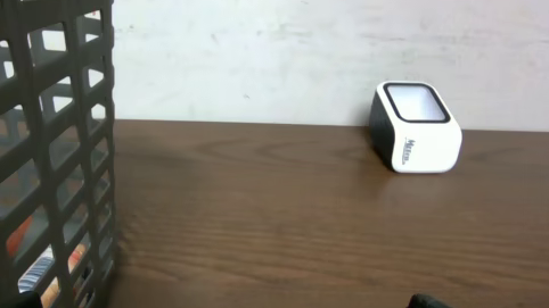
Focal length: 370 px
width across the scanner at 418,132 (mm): 117
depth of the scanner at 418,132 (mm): 453
